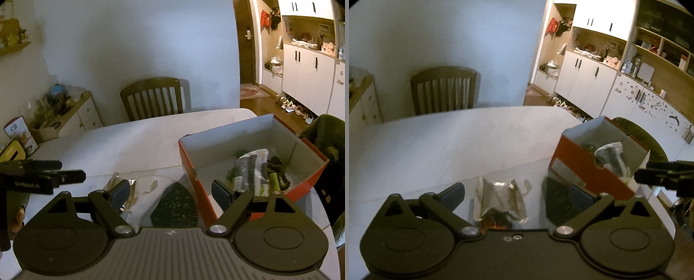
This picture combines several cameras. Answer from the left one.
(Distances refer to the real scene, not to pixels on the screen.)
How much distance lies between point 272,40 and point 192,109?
7.716 feet

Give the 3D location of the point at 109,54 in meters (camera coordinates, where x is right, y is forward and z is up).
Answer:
(-0.486, 1.056, 0.700)

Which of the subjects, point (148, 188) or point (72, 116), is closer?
point (148, 188)

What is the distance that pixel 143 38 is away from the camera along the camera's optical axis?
101.3cm

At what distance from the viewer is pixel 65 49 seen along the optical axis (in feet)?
3.15

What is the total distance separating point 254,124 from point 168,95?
911 millimetres

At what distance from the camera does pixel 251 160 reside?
30.0 cm

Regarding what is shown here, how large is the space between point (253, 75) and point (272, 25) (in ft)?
3.83

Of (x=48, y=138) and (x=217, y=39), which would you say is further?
(x=217, y=39)

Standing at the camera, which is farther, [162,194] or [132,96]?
[132,96]

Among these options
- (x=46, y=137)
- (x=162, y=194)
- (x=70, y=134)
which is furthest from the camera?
(x=70, y=134)

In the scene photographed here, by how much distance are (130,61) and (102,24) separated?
402 millimetres

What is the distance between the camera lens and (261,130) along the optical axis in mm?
396

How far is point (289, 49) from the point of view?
5.051 ft

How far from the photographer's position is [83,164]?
51.9cm

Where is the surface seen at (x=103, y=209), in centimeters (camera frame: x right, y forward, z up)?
(-3.3, 7.0, -3.3)

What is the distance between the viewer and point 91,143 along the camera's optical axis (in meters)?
0.63

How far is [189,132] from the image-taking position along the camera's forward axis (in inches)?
22.05

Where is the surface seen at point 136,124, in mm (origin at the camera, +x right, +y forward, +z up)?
(-149, 671, 82)

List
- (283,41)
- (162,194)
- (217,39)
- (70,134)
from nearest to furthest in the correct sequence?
(162,194), (70,134), (217,39), (283,41)

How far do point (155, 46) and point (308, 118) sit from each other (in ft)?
6.82

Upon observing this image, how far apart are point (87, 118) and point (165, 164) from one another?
0.97 m

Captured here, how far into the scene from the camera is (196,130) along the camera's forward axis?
0.56 meters
